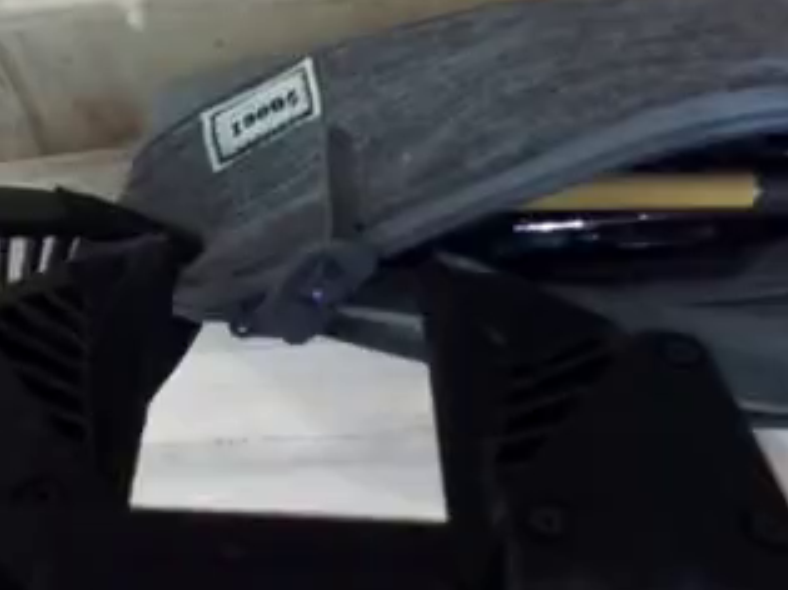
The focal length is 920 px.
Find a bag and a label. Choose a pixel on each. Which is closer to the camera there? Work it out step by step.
Bag: pixel (331, 156), depth: about 22.6 cm
Label: pixel (263, 111), depth: about 24.9 cm
Compare the depths: 22.6 < 24.9
Closer: bag
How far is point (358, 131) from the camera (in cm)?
22.6
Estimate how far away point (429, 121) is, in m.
0.214
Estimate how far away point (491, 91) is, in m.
0.208
